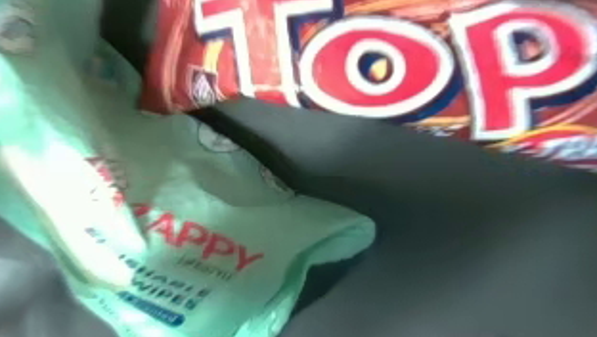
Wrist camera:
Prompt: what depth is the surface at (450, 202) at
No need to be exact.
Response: 17 centimetres

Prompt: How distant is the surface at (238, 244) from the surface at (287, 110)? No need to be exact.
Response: 5 centimetres

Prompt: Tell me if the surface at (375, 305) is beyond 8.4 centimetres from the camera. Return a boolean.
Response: True

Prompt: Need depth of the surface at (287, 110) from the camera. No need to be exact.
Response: 17 centimetres

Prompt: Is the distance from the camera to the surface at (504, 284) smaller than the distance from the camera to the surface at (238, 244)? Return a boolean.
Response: False

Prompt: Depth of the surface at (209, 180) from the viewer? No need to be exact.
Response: 15 centimetres

